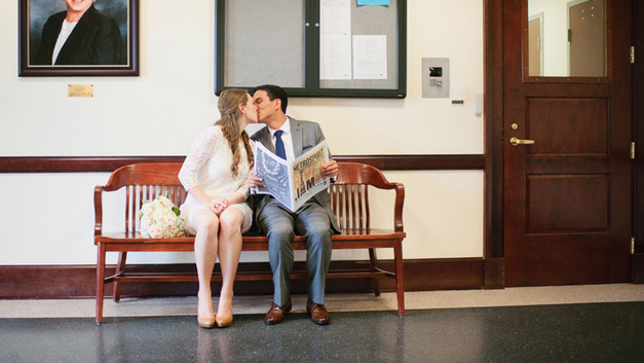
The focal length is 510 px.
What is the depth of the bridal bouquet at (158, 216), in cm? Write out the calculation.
Endpoints: (139, 221), (182, 221)
Physical span ≈ 23.3 cm
Apparent span = 182 − 139 = 43 px
Depth = focal length × physical span ÷ apparent span = 510 × 23.3 ÷ 43 = 276.3 cm
